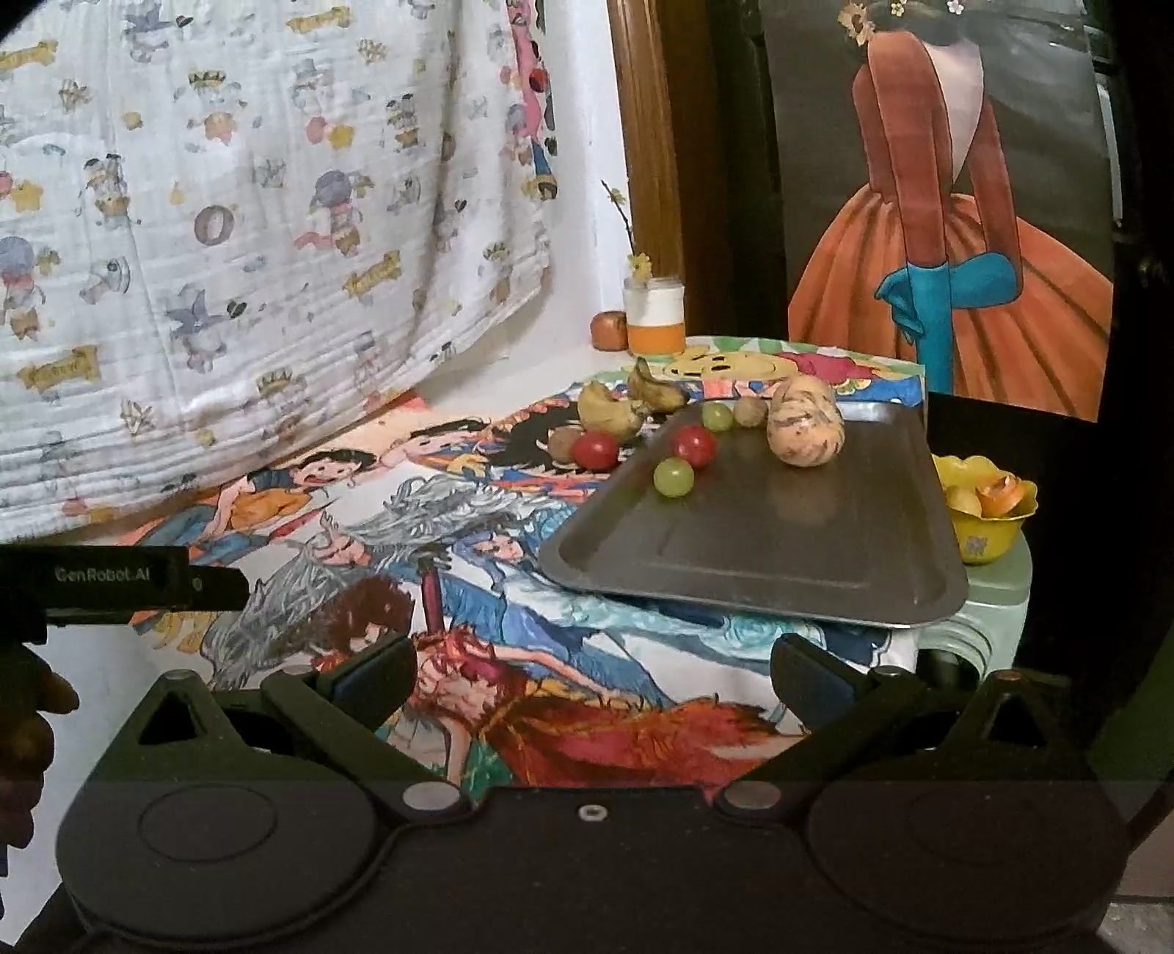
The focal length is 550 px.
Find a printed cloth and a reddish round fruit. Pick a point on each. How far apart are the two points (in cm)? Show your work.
Printed cloth: pixel (263, 213), depth ≈ 35.2 cm
Reddish round fruit: pixel (596, 452), depth ≈ 38.3 cm
Difference in the image plane ≈ 34.8 cm
Depth difference = 38.3 - 35.2 = 3.1 cm
Distance = √(difference in the image plane² + depth difference²) = √(34.8² + 3.1²) = 34.9 cm
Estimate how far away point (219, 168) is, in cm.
30.4
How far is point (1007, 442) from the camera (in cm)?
74.3
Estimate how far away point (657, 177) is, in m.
0.686
